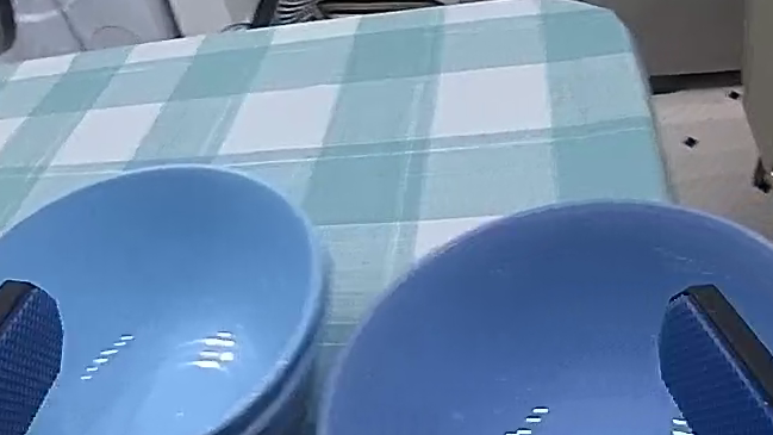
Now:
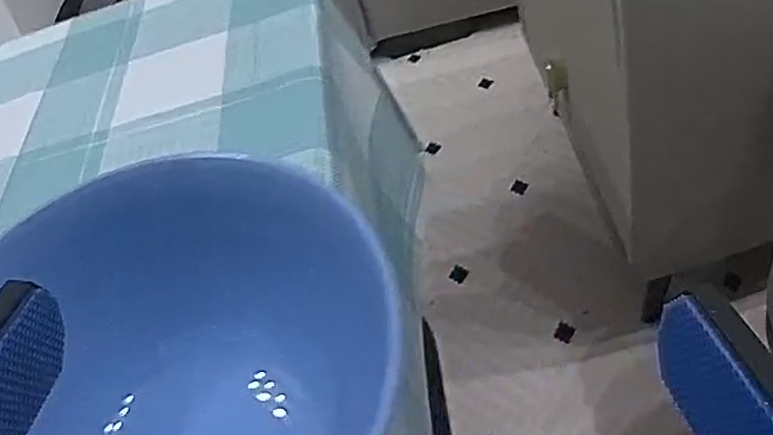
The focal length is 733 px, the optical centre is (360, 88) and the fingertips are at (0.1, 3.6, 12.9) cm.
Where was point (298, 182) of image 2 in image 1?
[761, 247]
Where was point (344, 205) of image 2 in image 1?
out of view
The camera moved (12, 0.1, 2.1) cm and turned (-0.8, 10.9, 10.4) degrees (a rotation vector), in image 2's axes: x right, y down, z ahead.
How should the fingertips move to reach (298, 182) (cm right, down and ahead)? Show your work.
Same point in image 1: (761, 247)
Lens distortion: too large to triangulate
Depth by eye ~ 22.4 cm
Right of the camera = (x - centre x) * depth / focal length = (298 - 360) * 22.4 / 733 = -1.9 cm
Down from the camera = (y - centre y) * depth / focal length = (182 - 88) * 22.4 / 733 = 2.9 cm
Offset = (right, down, depth) - fingertips = (-1.9, 2.9, 22.4) - (0.1, 3.6, 12.9) = (-2.0, -0.7, 9.5) cm
Would the fingertips close on that exact spot? no
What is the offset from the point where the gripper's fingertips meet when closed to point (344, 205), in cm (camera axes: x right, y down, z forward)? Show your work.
Same point in image 1: out of view, so can't triangulate
Depth by eye ~ 20.9 cm
Right of the camera = (x - centre x) * depth / focal length = (344 - 360) * 20.9 / 733 = -0.5 cm
Down from the camera = (y - centre y) * depth / focal length = (205 - 88) * 20.9 / 733 = 3.3 cm
Offset = (right, down, depth) - fingertips = (-0.5, 3.3, 20.9) - (0.1, 3.6, 12.9) = (-0.6, -0.3, 8.0) cm
Would the fingertips close on that exact spot? no
